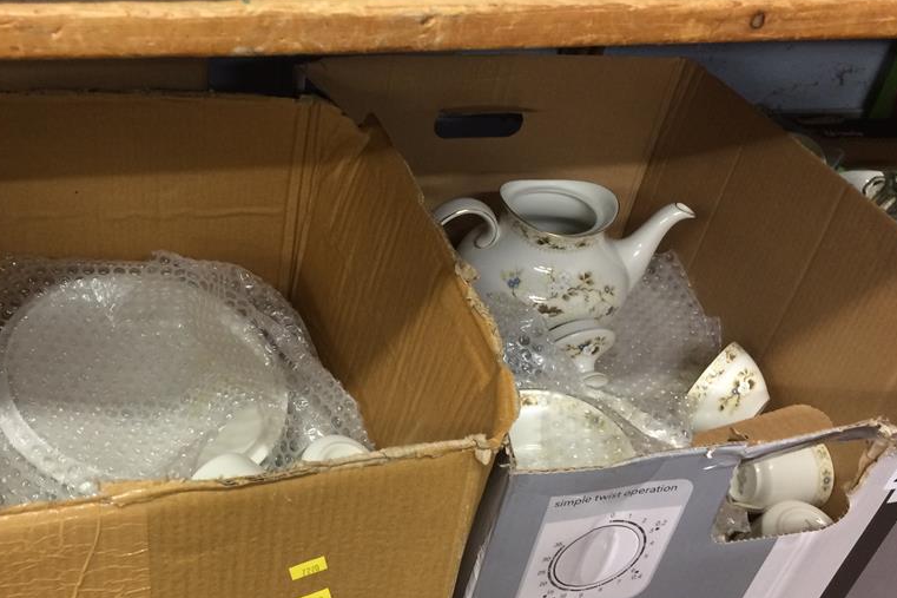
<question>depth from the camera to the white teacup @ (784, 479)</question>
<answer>1.006m</answer>
